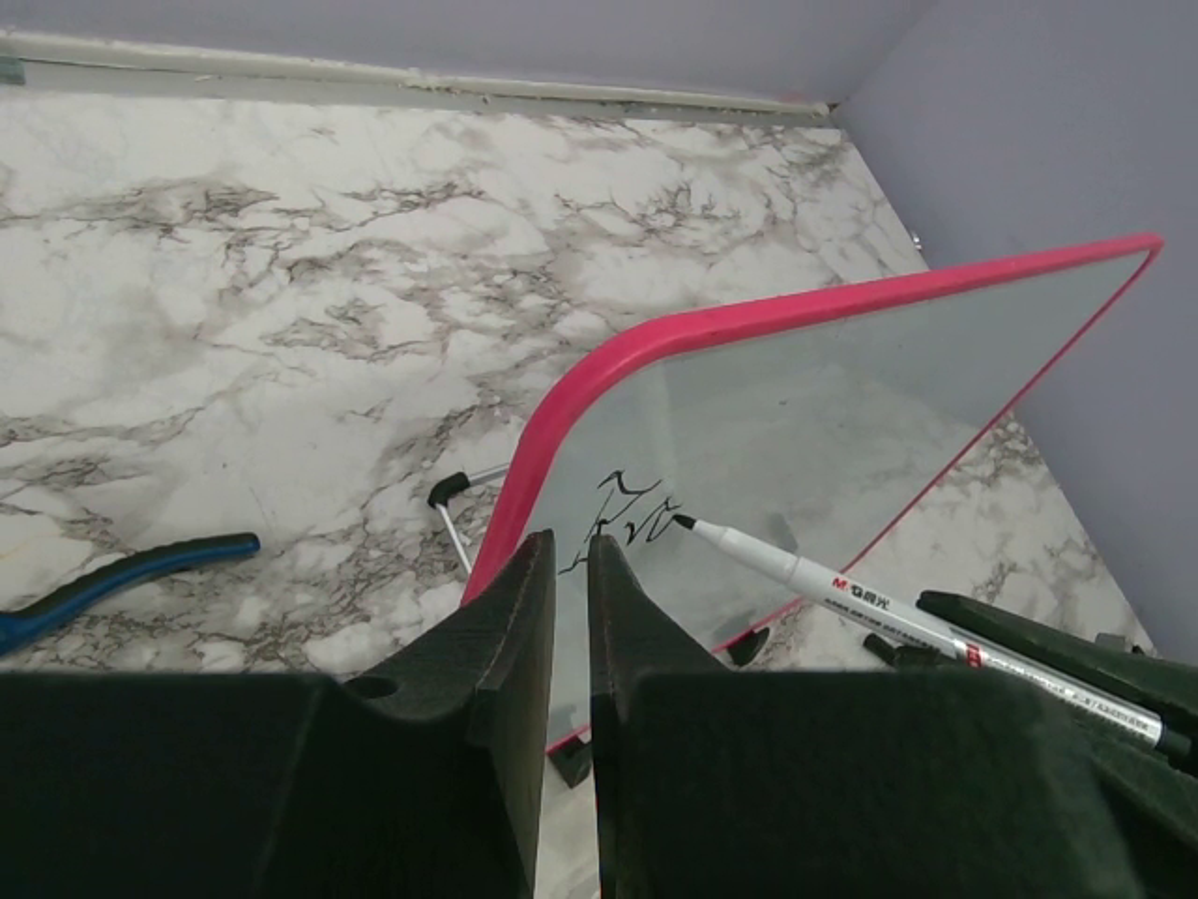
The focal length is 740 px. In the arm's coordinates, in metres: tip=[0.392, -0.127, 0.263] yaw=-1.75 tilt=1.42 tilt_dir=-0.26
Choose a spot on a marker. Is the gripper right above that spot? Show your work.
Marker: at (901, 622)
Going straight down, the gripper lands at: (335, 733)
Error right in the picture ≈ 0.096 m
Error up in the picture ≈ 0.000 m
Picture right, in the arm's axes = (cos(yaw), sin(yaw)) = (cos(-1.75), sin(-1.75)) = (-0.178, -0.984)
Picture up, in the arm's axes = (-sin(yaw), cos(yaw)) = (0.984, -0.178)
Move = error right * picture right + error up * picture up = 0.096 * (-0.178, -0.984) + 0.000 * (0.984, -0.178) = (-0.017, -0.094) m
Goal = tip + move = (0.392, -0.127) + (-0.017, -0.094) = (0.375, -0.221) m
Distance to move = sqrt((-0.017)^2 + (-0.094)^2) = 0.096 m
Lined up (within 0.02 m)? 0.096 >= 0.02, so no
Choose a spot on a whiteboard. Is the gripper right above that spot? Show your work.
Whiteboard: at (809, 431)
Going straight down, the gripper lands at: (335, 733)
Error right in the picture ≈ 0.079 m
Error up in the picture ≈ 0.056 m
Picture right, in the arm's axes = (cos(yaw), sin(yaw)) = (cos(-1.75), sin(-1.75)) = (-0.178, -0.984)
Picture up, in the arm's axes = (-sin(yaw), cos(yaw)) = (0.984, -0.178)
Move = error right * picture right + error up * picture up = 0.079 * (-0.178, -0.984) + 0.056 * (0.984, -0.178) = (0.041, -0.088) m
Goal = tip + move = (0.392, -0.127) + (0.041, -0.088) = (0.433, -0.215) m
Distance to move = sqrt(0.041^2 + (-0.088)^2) = 0.097 m
Lined up (within 0.02 m)? 0.097 >= 0.02, so no
